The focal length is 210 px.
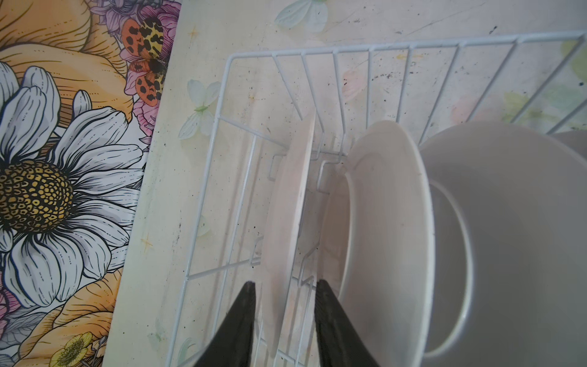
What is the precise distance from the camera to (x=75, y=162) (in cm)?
33.4

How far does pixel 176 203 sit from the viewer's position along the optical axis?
362mm

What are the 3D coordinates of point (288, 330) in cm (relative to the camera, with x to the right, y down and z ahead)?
(0.3, 18.2, 26.1)

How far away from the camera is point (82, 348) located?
0.40 meters

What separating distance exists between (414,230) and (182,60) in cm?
45.7

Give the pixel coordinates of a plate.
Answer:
(292, 196)

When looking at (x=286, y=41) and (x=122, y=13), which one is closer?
(x=286, y=41)

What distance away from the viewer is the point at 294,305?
26.1 cm

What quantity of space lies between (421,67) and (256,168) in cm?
23.0

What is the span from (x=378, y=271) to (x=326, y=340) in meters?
0.04

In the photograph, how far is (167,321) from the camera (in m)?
0.34

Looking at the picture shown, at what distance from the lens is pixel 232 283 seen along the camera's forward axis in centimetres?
30.1

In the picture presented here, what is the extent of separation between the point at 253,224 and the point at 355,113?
195 millimetres

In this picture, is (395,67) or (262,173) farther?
(262,173)

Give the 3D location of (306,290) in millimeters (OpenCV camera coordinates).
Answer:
(25, 133, 257)

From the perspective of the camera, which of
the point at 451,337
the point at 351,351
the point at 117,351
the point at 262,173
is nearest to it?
the point at 351,351

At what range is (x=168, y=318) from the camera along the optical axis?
0.34 metres

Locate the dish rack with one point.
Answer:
(381, 47)

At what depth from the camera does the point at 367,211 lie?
111 millimetres
